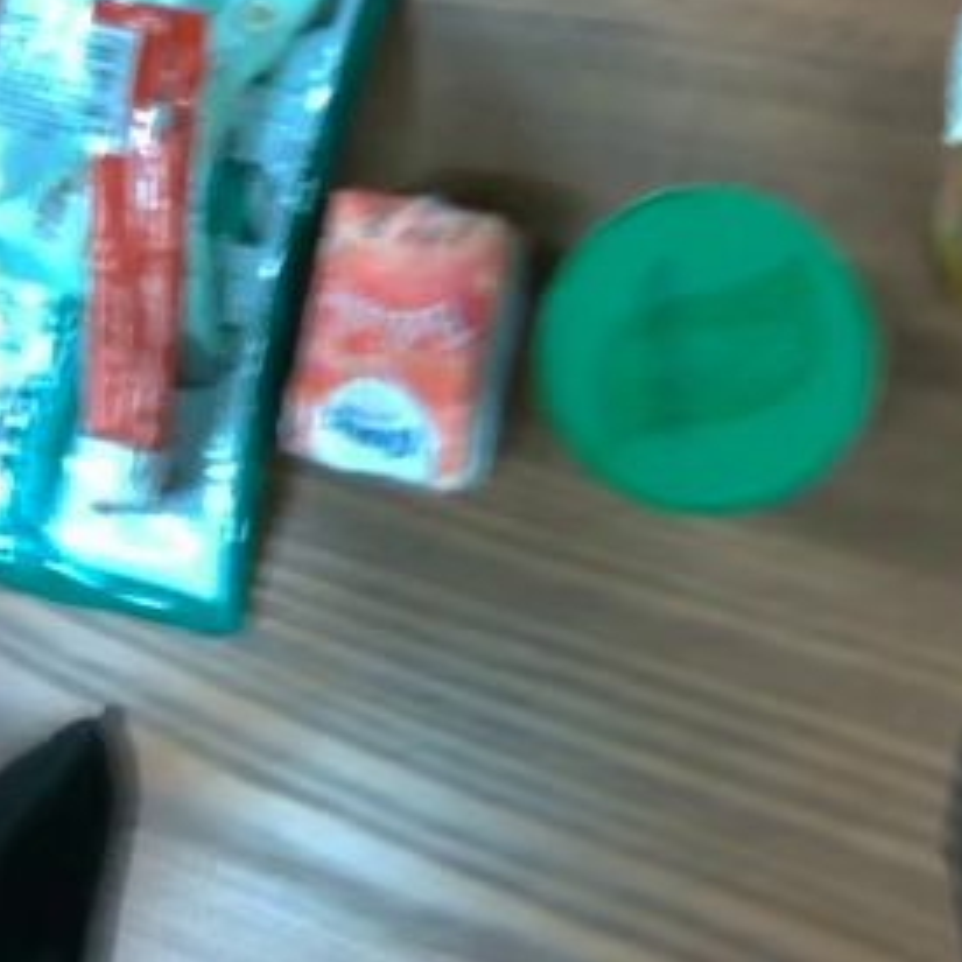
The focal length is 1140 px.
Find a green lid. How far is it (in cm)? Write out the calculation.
Location: (704, 327)
Opposite edges: (588, 237), (823, 471)
Size in pixels = √((823 − 588)² + (471 − 237)²) = 332 px
Real size ≈ 6.6 cm
Depth = focal length × real size / size in pixels = 1140 × 6.6 / 332 = 22.7 cm
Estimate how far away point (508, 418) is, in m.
0.324
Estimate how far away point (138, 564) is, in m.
0.344
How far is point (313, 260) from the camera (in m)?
0.338
